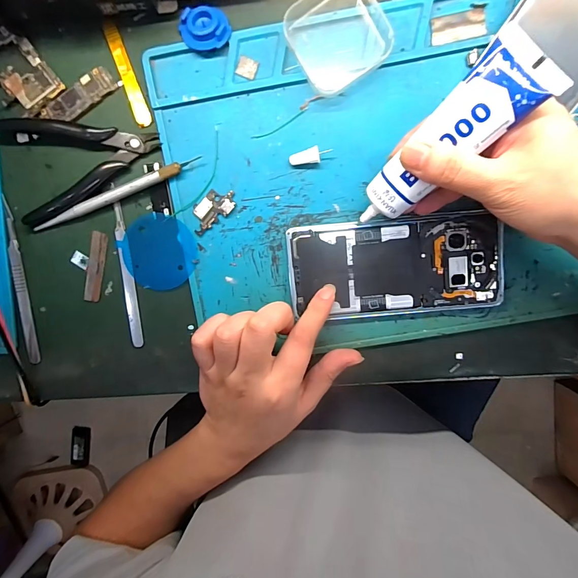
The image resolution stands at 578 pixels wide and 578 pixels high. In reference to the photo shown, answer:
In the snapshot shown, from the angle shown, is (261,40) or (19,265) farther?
(19,265)

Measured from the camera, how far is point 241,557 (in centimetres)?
23.5

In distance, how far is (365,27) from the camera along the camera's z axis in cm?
25.1

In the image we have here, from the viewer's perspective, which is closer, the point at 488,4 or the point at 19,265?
the point at 488,4

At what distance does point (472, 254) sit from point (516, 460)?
122.4 cm

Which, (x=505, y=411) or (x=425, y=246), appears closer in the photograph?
(x=425, y=246)

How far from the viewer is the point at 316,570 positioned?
0.773 ft

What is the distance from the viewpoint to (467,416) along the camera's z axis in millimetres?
552

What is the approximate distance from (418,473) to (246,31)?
14.94 inches

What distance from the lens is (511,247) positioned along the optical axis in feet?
0.891

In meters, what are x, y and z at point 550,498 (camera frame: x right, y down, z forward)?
(0.779, 0.623, 1.042)

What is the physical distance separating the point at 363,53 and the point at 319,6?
44 mm

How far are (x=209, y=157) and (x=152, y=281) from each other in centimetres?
10.9

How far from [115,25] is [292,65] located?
0.438ft

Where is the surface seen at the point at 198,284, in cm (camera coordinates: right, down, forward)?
(-7.4, -0.4, 28.4)

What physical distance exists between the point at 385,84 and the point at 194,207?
0.171m

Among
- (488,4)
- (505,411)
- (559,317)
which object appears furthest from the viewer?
(505,411)

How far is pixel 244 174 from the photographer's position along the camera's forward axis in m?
0.271

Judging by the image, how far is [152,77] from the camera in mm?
262

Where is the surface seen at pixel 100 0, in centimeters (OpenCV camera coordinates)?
(-12.5, -19.2, 23.2)

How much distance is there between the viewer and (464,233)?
0.872 feet

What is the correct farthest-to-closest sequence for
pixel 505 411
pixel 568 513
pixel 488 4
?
pixel 505 411
pixel 568 513
pixel 488 4

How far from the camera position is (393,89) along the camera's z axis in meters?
0.259
